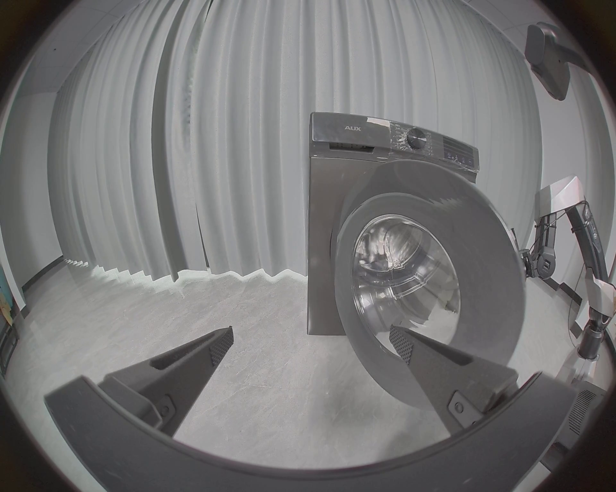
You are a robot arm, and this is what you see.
Q: What's the range from the camera to the point at (227, 239), in mm? No need to be exact.
A: 1020 mm.
Q: Is the point at (267, 368) nearer the camera than the point at (274, 235) is?
A: Yes.
Q: Can you tell me whether the point at (244, 374) or the point at (162, 257) is closer to the camera?
A: The point at (244, 374).
Q: Estimate how far from the lens the point at (401, 114) is. Measure in mm. No need to be exact.
A: 727 mm.
